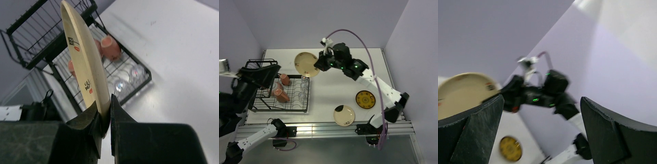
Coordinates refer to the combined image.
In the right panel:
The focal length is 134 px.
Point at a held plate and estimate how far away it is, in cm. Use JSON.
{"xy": [461, 94], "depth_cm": 32.1}
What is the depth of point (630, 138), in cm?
6.0
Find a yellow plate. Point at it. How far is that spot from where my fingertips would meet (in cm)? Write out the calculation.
Where the fingertips would meet: pixel (541, 98), depth ≈ 14.9 cm
Yellow plate: pixel (510, 148), depth ≈ 75.9 cm
Ahead = object depth − fingertip depth = 75.9 − 14.9 = 61.0 cm
Right of the fingertips ≈ -20.1 cm
Down from the fingertips ≈ 35.9 cm
Straight-line distance = √(ahead² + right² + down²) = √(61.0² + (-20.1)² + 35.9²) = 73.6 cm
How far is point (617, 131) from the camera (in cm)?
7.1
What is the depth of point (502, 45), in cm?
88.5
